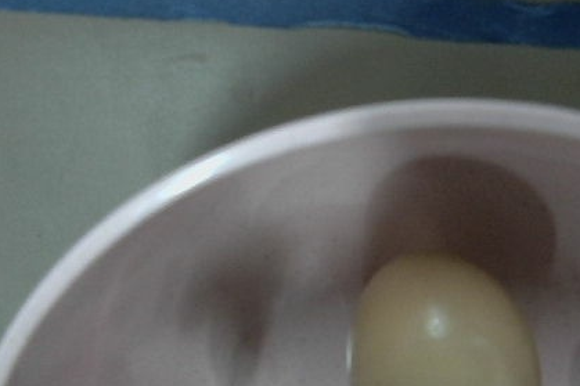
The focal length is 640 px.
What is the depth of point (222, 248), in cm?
14.6
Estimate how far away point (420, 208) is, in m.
0.15
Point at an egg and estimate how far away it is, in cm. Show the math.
Position in the image: (443, 370)
Edges: (350, 374), (540, 374)
Size in the image = 540 - 350 = 190 px
Physical size: about 4.1 cm
Distance from the camera = focal length * physical size / size in the image = 640 * 4.1 / 190 = 13.8 cm
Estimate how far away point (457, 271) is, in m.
0.14
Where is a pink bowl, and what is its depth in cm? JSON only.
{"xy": [64, 342], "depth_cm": 12.9}
